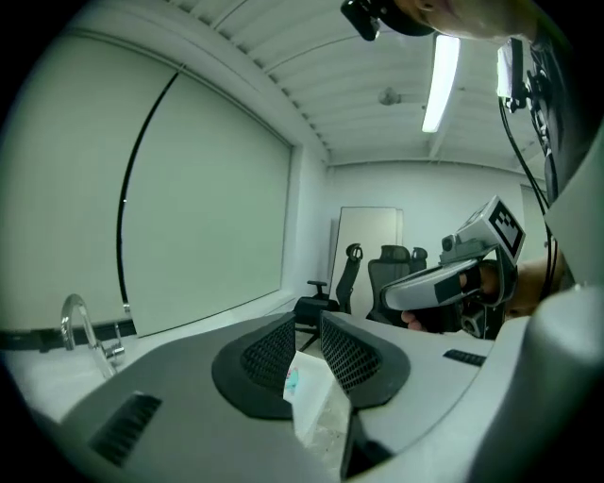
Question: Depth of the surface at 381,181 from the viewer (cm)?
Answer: Approximately 235.2 centimetres.

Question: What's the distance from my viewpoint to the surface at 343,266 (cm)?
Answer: 215.3 centimetres.

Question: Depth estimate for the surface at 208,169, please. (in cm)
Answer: It's 104.6 centimetres away.

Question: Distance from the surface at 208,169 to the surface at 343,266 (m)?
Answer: Roughly 2.097 metres.

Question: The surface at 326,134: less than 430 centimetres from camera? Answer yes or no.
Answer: yes

